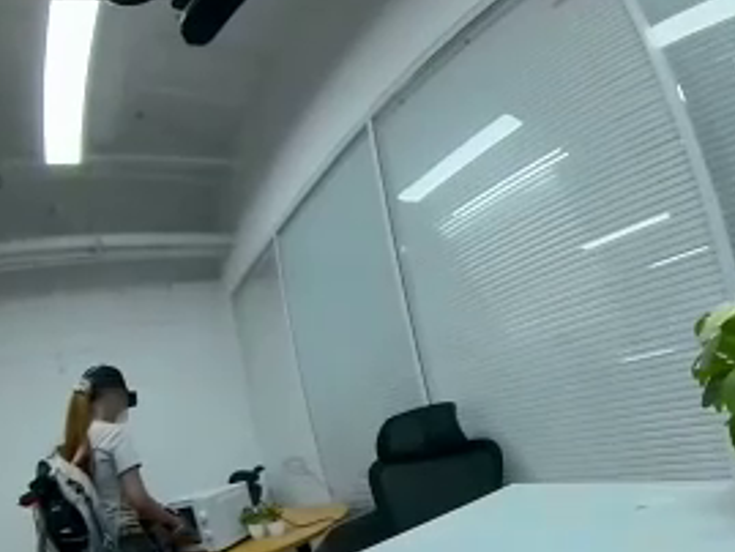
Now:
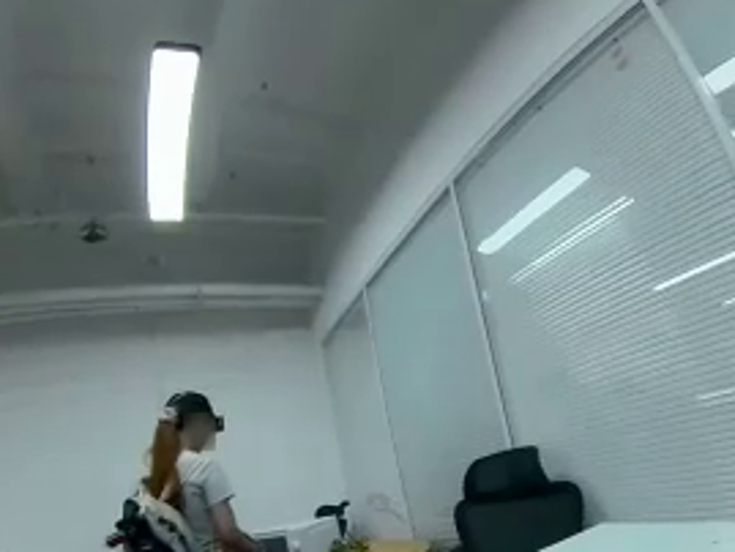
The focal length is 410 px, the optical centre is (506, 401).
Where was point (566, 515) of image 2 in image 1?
[484, 474]
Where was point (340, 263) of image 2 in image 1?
[250, 209]
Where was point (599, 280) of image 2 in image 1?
[521, 224]
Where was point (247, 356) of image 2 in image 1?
[152, 312]
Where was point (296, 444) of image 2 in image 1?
[206, 406]
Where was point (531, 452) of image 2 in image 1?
[448, 408]
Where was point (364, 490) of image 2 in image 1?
[280, 454]
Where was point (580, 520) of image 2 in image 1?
[499, 479]
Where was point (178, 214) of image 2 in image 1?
[76, 157]
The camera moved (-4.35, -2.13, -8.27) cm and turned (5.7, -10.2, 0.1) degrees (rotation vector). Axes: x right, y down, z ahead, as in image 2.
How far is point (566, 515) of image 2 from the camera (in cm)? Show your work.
Same point in image 1: (484, 474)
Lens distortion: small
With the camera's turn undone = (484, 474) rotated by (-5.7, 10.2, -0.1) degrees = (558, 518)
Parallax in x = 558 - 566 = -8 px, too small to triangulate
Depth ~ 137.1 cm
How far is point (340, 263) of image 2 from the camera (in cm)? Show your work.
Same point in image 1: (250, 209)
Lens distortion: too large to triangulate
Depth ~ 296.1 cm
